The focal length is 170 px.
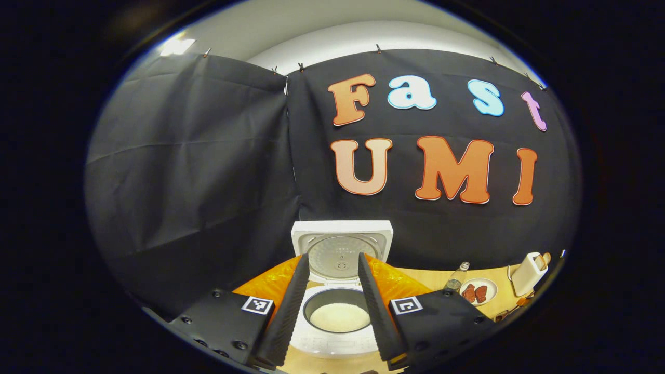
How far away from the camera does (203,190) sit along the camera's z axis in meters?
0.53

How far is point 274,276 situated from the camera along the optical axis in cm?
10.8

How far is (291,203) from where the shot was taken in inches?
41.03

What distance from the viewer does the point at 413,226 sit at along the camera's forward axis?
2.270 feet

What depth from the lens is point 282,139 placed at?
971 mm

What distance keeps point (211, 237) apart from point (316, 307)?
53.4cm

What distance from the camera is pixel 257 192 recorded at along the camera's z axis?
0.81m

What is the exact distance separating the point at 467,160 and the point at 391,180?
1.209 ft

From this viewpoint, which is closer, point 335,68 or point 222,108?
point 222,108

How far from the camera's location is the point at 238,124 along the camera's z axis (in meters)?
0.69

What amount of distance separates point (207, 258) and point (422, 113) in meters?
1.19

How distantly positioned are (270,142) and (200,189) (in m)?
0.51

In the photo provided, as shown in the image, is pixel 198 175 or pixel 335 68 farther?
pixel 335 68

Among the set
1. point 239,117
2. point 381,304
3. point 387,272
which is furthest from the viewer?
point 239,117

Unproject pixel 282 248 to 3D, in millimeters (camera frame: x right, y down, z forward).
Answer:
(-319, 432, 953)

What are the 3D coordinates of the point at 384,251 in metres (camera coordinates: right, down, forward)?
(0.122, 0.173, 0.361)

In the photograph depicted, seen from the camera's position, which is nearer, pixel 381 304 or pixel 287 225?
pixel 381 304

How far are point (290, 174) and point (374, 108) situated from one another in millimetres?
675

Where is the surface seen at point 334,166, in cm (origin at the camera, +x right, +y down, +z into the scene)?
(0.5, -14.0, 92.8)

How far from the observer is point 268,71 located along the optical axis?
2.621 ft

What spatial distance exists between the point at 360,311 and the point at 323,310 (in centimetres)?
11.4

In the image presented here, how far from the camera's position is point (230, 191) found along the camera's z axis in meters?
0.66

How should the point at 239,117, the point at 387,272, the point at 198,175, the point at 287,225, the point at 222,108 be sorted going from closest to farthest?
the point at 387,272
the point at 198,175
the point at 222,108
the point at 239,117
the point at 287,225
